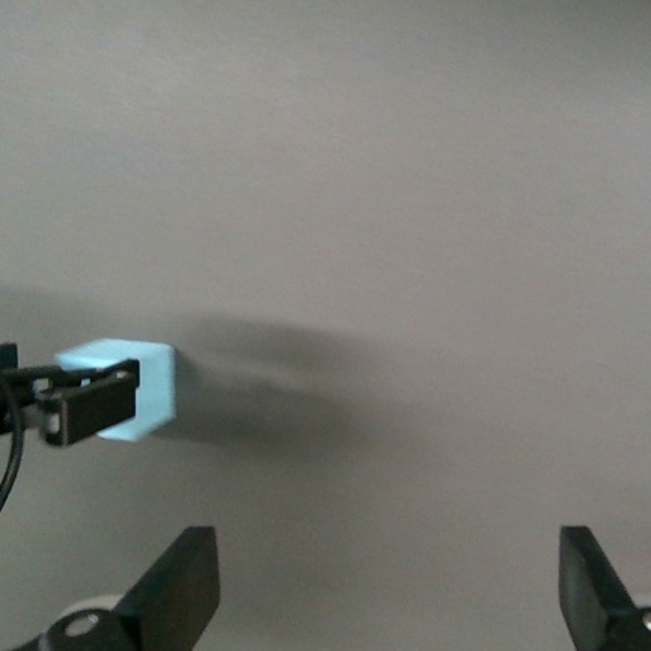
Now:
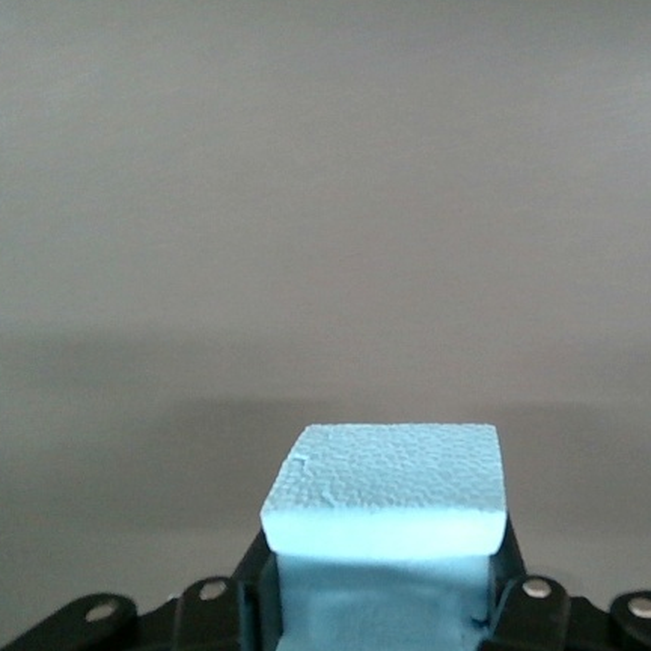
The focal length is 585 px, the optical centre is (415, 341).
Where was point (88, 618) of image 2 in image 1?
on the gripper
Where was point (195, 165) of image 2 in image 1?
[248, 145]
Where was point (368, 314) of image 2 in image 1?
[355, 260]
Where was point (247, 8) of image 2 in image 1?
[292, 42]
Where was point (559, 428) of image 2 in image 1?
[488, 361]
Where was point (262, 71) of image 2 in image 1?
[298, 85]
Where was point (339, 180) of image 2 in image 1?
[343, 163]
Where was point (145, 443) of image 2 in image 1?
[195, 336]
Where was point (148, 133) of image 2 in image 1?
[220, 121]
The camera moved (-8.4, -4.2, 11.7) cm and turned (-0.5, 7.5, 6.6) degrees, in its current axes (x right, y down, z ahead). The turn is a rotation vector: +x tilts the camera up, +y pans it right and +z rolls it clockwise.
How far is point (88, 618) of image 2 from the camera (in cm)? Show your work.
Match in image 1: it moves with the camera, so can't triangulate
Depth ≈ 10.6 cm
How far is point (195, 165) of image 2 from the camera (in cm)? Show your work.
Match in image 1: (248, 145)
Lens distortion: small
Corrected for the turn = (248, 145) rotated by (0.5, -7.5, -6.6) degrees = (138, 155)
Shift in x = 138 − 195 = -57 px
Pixels from centre = 138 − 415 = -277 px
Depth = (focal length × move right − pixels from centre × move ahead) / shift = (585 × (-8.4) − (-277) × 11.7) / (-57) = (-4914 − (-3240.9)) / (-57) = -1673.1 / (-57) = 29.4 cm
